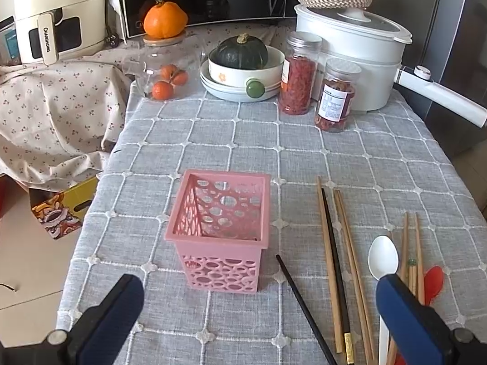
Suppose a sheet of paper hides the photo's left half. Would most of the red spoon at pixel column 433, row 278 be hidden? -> no
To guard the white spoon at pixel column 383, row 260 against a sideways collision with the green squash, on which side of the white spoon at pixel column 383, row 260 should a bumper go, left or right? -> left
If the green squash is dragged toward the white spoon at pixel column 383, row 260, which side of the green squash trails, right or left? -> left
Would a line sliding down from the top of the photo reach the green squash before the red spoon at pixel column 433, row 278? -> yes
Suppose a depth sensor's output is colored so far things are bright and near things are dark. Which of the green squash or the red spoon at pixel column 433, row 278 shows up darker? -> the red spoon
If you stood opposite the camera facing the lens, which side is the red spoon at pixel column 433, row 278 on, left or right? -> left
